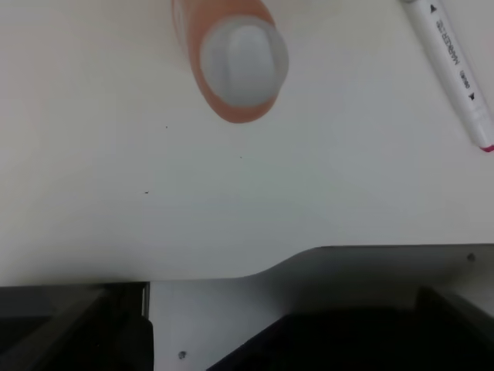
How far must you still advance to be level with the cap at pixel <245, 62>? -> ~4.7 cm
